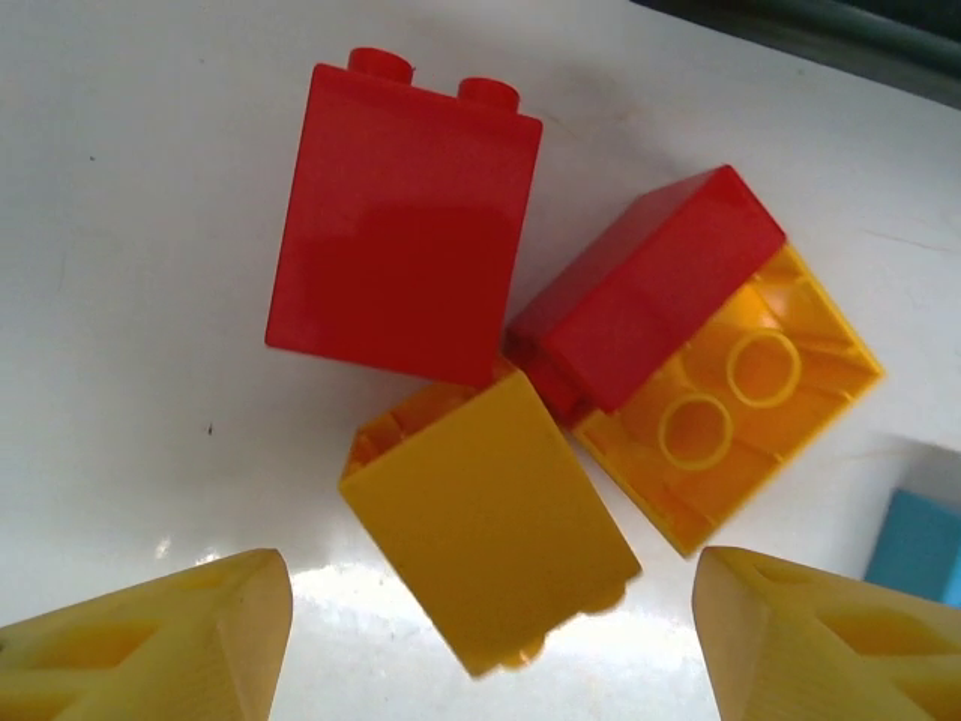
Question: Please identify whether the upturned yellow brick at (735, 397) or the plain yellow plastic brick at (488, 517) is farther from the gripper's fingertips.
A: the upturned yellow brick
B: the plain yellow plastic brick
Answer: A

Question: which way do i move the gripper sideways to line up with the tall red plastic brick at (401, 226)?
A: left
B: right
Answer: A

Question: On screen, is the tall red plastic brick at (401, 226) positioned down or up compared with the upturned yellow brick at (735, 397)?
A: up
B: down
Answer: A

